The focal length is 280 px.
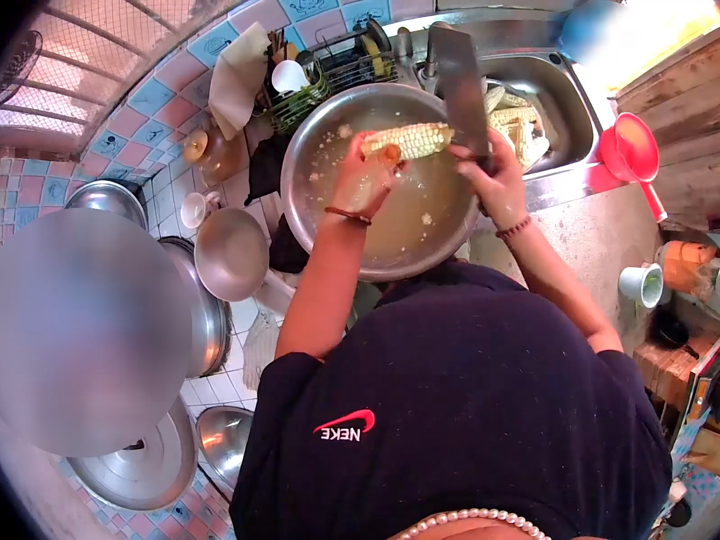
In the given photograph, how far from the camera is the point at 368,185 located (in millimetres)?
340

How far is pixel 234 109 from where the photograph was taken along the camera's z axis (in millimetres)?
425

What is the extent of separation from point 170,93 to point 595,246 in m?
1.92

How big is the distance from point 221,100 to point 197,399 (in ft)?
2.84

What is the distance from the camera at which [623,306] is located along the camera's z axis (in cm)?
112.8

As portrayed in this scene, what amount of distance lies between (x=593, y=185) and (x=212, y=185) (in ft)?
3.15

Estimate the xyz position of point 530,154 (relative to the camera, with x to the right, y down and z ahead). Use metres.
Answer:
(0.411, -0.285, 0.542)

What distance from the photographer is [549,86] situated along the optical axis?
0.59 meters

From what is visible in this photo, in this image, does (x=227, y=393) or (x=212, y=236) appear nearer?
(x=212, y=236)

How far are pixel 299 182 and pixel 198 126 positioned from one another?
36.7 cm

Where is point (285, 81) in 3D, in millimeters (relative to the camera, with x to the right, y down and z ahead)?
(-147, -354, 423)

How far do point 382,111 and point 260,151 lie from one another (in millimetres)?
318

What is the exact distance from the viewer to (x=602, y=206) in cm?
111.7

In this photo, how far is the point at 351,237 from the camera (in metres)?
0.37

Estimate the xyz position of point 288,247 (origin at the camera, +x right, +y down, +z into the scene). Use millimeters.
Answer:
(-179, -56, 680)

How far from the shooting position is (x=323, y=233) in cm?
36.1

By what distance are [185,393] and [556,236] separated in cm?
181.1

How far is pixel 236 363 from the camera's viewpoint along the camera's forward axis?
27.68 inches

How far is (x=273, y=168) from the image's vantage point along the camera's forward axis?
62.9 centimetres
